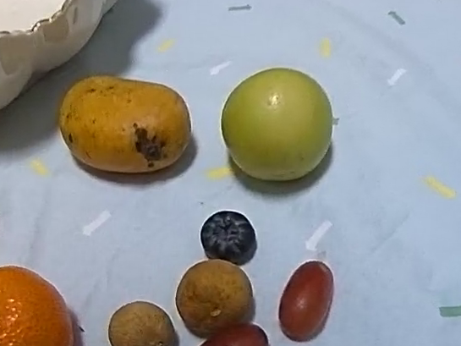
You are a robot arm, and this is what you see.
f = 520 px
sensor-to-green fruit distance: 0.203 m
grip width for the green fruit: 0.045 m
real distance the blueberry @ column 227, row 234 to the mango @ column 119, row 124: 0.066 m
